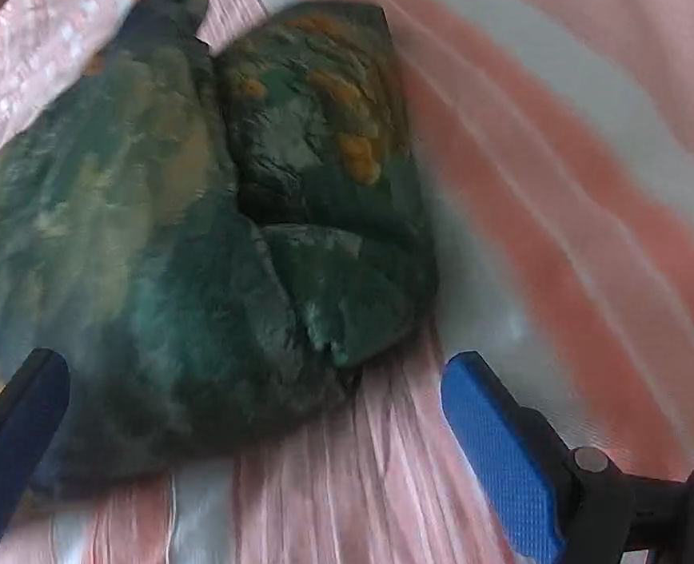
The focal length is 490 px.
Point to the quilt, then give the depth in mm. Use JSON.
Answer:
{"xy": [165, 228], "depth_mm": 113}

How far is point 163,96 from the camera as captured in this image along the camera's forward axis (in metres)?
0.136

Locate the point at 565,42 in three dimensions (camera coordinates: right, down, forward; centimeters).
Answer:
(8.0, -7.9, 14.5)

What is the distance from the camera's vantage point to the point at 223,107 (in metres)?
0.143

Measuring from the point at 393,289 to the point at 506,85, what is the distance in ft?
0.294

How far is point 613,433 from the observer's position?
92 mm

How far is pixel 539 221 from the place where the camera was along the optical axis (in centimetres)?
12.5

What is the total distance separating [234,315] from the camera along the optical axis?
0.108 m

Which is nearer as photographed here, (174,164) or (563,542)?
(563,542)

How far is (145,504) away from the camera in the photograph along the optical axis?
0.499 ft

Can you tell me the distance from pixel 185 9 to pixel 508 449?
20.7 cm

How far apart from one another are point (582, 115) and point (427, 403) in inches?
3.71

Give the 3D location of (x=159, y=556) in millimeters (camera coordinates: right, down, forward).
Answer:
(-57, 94, 137)

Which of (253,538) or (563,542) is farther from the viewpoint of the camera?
(253,538)

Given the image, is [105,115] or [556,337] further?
[105,115]

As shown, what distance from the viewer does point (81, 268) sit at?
0.121 m

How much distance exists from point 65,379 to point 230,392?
0.040 metres

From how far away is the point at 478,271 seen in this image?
0.427 feet
